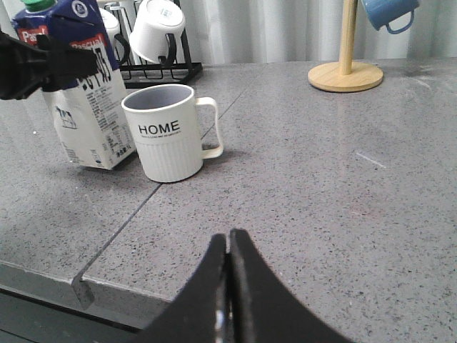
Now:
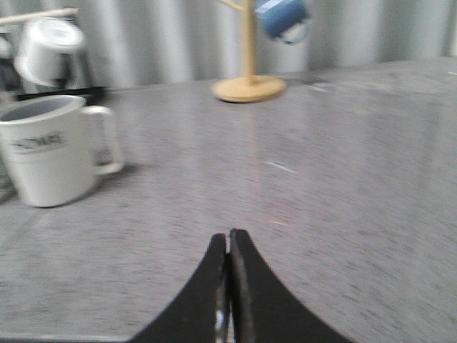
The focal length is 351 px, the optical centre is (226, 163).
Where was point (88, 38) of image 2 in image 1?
[190, 15]
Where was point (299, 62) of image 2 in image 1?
[401, 47]
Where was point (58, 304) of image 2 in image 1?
[178, 272]
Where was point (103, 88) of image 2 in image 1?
[200, 64]
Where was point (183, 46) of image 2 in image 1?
[280, 26]
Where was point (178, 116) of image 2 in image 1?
[271, 102]
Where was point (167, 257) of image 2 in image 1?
[265, 246]
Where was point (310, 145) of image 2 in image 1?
[407, 149]
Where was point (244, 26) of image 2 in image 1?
[348, 13]
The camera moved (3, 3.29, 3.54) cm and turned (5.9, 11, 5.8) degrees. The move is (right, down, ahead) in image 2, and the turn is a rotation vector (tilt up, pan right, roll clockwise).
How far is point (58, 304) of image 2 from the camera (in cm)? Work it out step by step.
In image 1: (178, 272)
Lens distortion: small
Corrected for the turn = (178, 272) rotated by (-5.9, -11, -5.8) degrees = (118, 327)
Disparity in x = 118 − 58 = 60 px
Pixels from centre = 118 − 226 = -108 px
Depth = (focal length × move right − pixels from centre × move ahead) ÷ disparity = (351 × 3 − (-108) × 3.54) ÷ 60 = (1053 − (-382.32)) ÷ 60 = 1435.32 ÷ 60 = 23.9 cm
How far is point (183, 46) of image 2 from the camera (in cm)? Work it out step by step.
In image 1: (280, 26)
Lens distortion: small
Corrected for the turn = (280, 26) rotated by (-5.9, -11, -5.8) degrees = (200, 66)
Disparity in y = 66 − 46 = 20 px
Pixels from centre = 66 − 163 = -97 px
Depth = (focal length × move down − pixels from centre × move ahead) ÷ disparity = (351 × 3.29 − (-97) × 3.54) ÷ 20 = (1154.79 − (-343.38)) ÷ 20 = 1498.17 ÷ 20 = 74.9 cm
